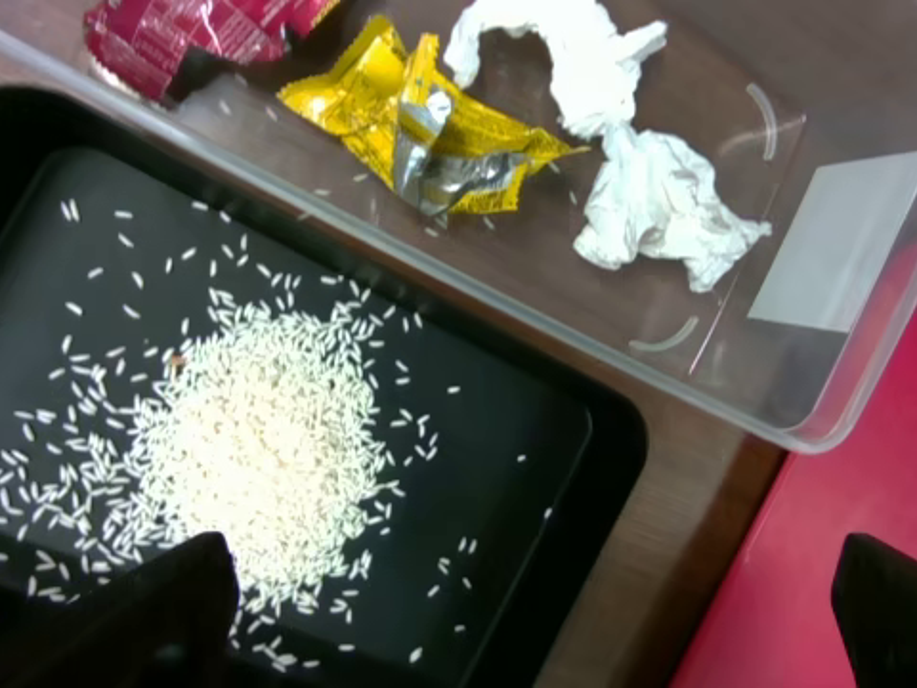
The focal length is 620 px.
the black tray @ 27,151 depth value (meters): 0.220
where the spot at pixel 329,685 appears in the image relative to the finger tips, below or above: below
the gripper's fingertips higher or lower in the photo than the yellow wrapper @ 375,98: lower
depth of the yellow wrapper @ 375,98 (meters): 0.246
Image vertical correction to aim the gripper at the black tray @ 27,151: up
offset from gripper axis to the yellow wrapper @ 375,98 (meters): 0.066 left, 0.052 up
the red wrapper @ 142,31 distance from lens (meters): 0.214
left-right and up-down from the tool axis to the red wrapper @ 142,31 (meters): 0.139 left, 0.077 up
